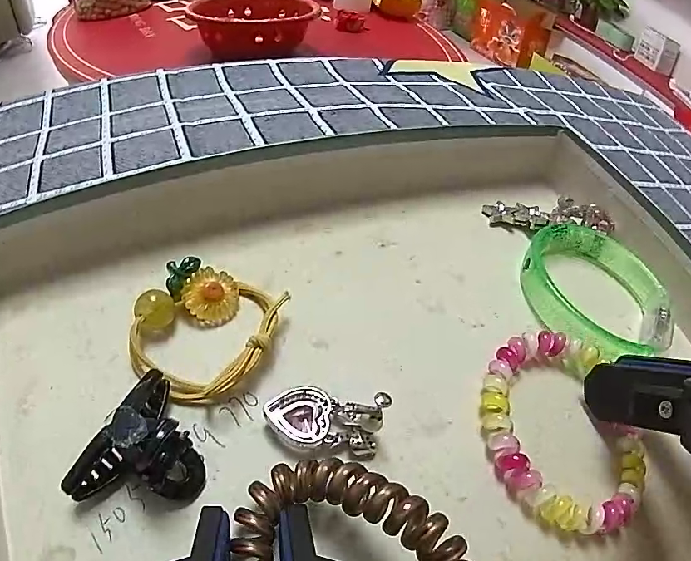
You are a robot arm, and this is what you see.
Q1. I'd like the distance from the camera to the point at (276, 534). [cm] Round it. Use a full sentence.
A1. The distance between the lens and the point at (276, 534) is 11 cm.

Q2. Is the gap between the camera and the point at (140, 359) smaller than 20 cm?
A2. Yes

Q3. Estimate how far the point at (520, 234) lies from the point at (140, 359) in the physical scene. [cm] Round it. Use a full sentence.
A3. The point at (140, 359) and the point at (520, 234) are 17 cm apart.

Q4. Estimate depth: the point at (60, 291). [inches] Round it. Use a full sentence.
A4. From the lens, the point at (60, 291) is about 7 in away.

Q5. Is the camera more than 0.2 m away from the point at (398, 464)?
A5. No

